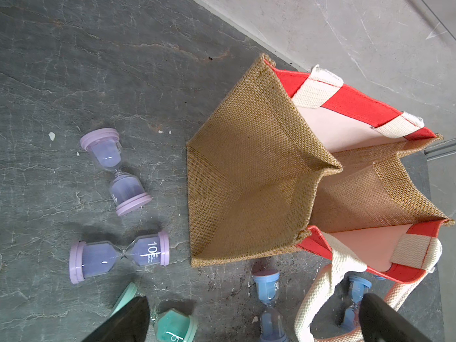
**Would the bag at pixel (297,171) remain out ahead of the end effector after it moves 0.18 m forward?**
No

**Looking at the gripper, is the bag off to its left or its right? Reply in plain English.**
Hmm, right.

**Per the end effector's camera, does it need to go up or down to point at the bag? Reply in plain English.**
The answer is up.

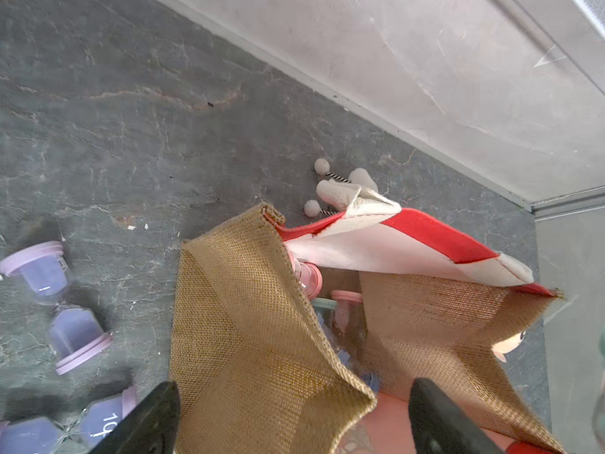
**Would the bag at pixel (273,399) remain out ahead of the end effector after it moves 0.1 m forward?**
No

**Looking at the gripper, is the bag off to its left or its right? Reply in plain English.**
Hmm, left.

